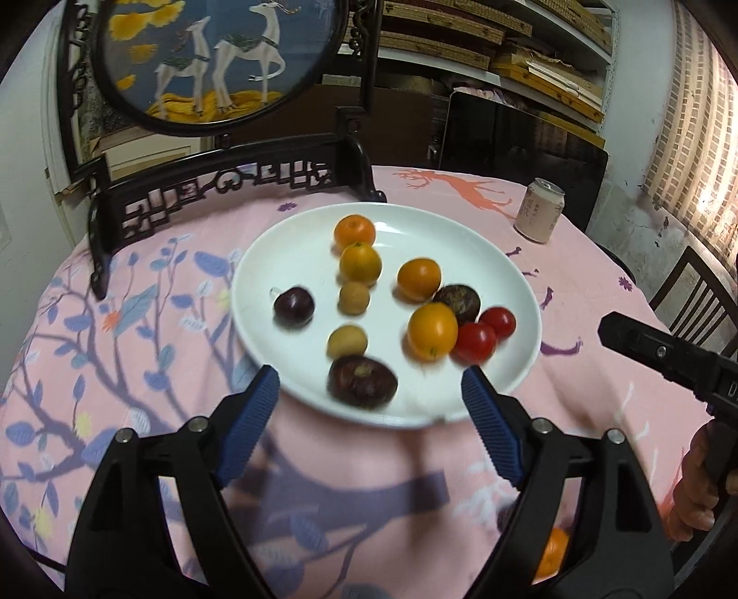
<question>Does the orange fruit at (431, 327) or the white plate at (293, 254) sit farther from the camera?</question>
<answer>white plate</answer>
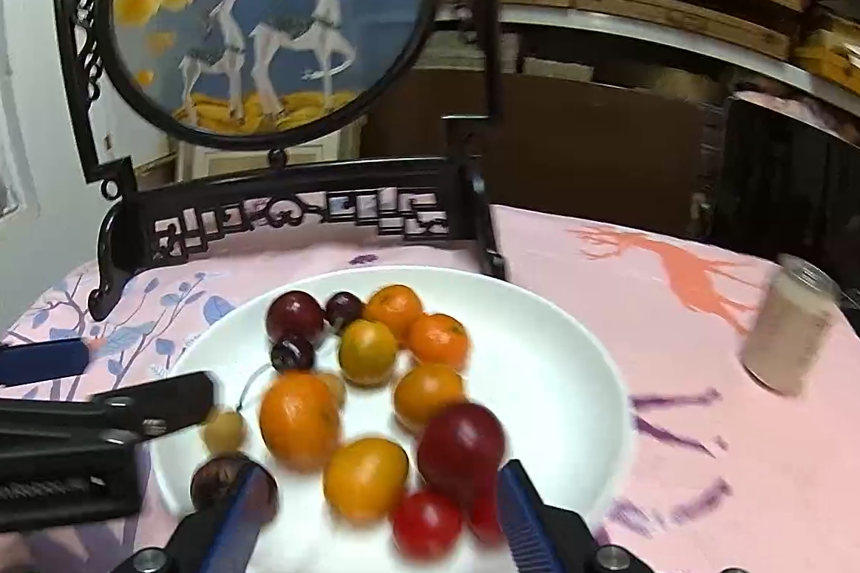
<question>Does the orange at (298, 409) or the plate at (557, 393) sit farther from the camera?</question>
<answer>plate</answer>
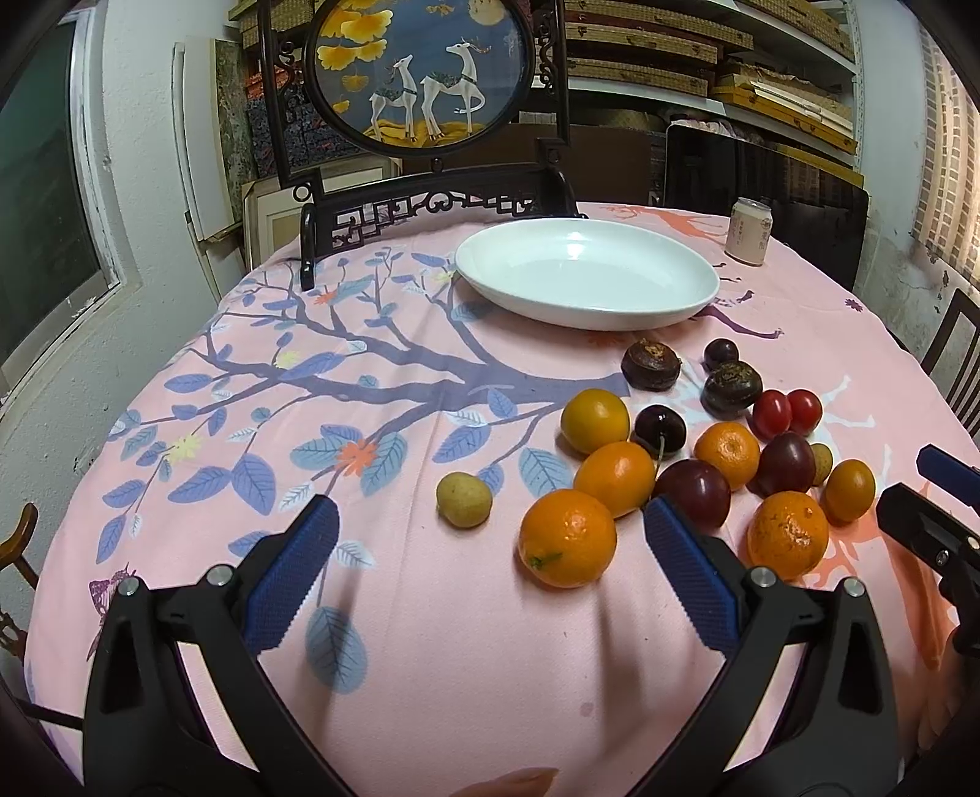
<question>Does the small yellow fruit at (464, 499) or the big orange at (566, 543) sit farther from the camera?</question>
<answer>small yellow fruit</answer>
